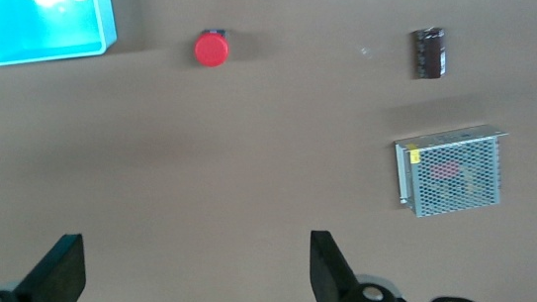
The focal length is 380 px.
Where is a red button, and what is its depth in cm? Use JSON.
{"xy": [211, 47], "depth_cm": 43.5}
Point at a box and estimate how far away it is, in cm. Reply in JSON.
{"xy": [39, 10], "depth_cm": 50.1}
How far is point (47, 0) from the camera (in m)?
0.50
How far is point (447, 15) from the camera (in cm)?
48.9
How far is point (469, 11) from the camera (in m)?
0.49
